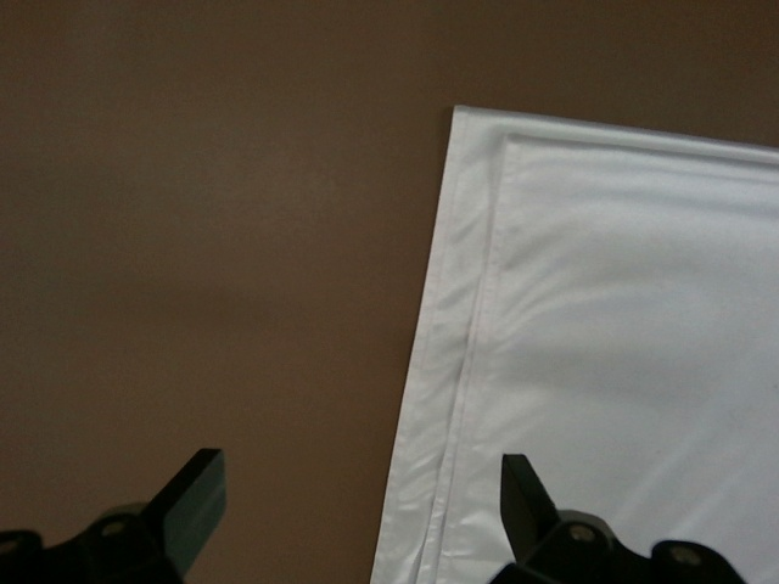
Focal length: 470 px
The cloth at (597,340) — depth? Roughly is fine. -> That's 15 inches.
Lateral offset, tool tip to the cloth? Roughly is fine. -> Estimate: 7 inches to the right.
For the hand to aim right at the cloth, up or down according to its camera? -> It has to go up to point at the cloth.
